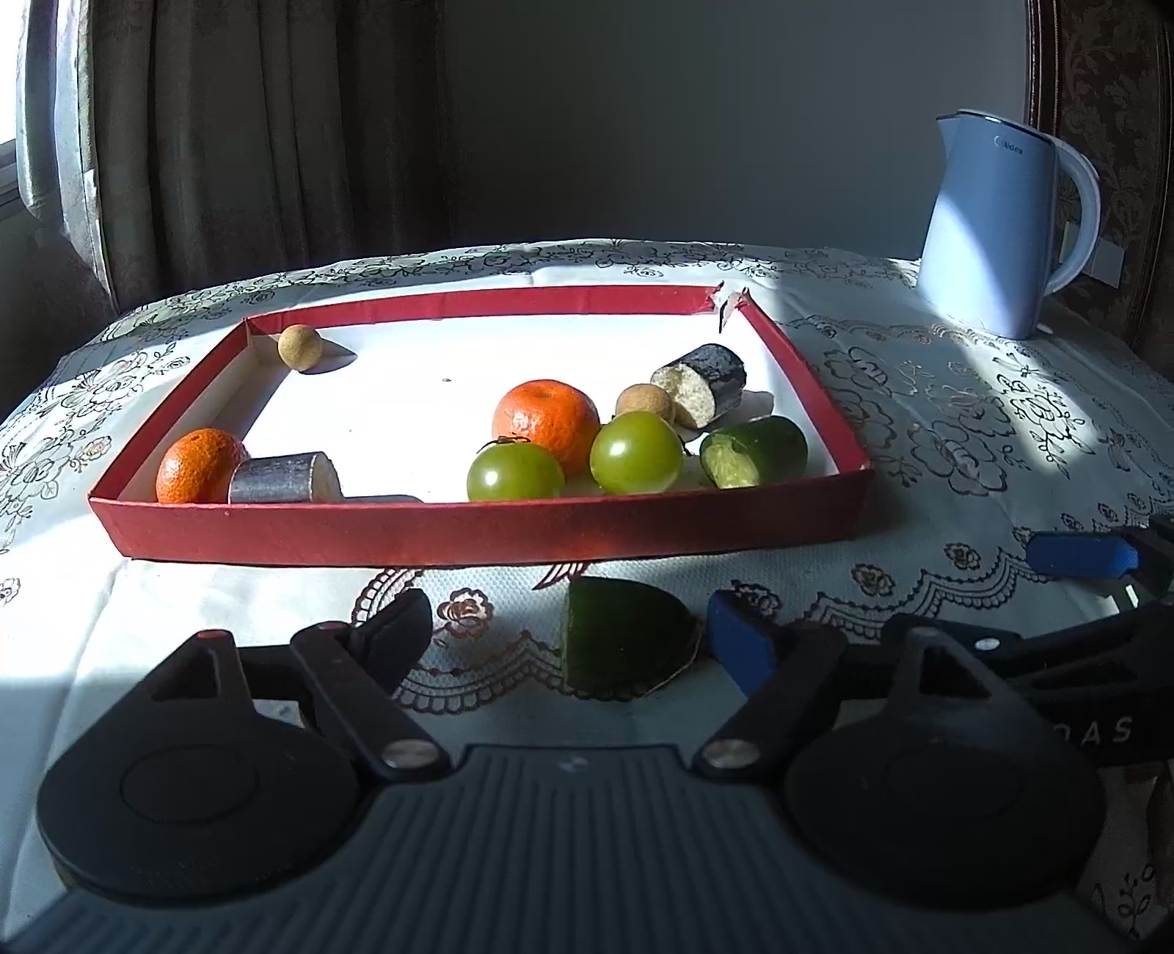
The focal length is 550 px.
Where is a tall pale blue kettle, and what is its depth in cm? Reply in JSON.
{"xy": [988, 266], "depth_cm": 40.4}
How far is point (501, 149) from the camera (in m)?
1.08
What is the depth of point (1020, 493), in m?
0.22
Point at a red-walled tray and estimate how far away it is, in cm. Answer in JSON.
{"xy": [813, 508], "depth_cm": 18.4}
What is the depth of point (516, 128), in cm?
105.6
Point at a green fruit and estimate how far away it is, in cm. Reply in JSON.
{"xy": [637, 455], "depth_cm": 20.1}
